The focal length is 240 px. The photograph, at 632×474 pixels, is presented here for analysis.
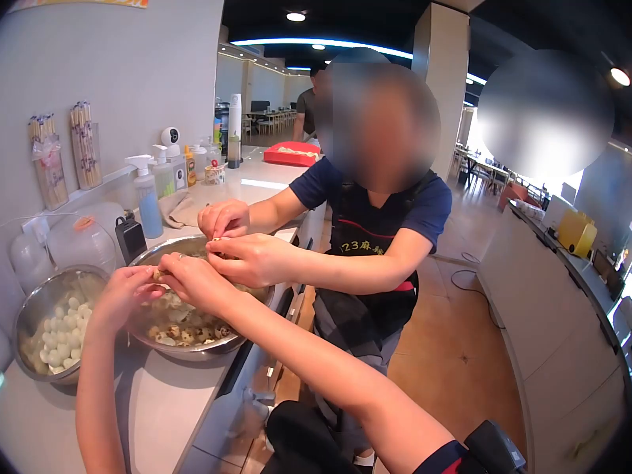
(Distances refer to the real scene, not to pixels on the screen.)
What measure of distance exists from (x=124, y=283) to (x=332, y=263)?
0.32 m

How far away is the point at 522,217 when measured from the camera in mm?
1283

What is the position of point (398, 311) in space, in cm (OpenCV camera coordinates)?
(26.0, 23.3, 70.7)

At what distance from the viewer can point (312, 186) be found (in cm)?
68.3

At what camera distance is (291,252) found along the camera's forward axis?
1.165 feet

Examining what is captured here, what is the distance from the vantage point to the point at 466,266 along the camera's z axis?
2.10 metres

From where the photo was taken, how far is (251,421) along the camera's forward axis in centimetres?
50.7

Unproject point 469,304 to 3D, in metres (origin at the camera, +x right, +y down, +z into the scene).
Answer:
(1.253, 0.546, 1.623)

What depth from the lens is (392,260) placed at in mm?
464

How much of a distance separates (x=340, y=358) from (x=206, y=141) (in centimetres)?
111.4

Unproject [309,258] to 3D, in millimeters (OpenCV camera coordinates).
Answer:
(-9, 34, 374)

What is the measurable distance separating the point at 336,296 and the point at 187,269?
1.625 feet

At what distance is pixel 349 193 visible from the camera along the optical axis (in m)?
0.68

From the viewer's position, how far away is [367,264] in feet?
1.41

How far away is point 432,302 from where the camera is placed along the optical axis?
1711 millimetres
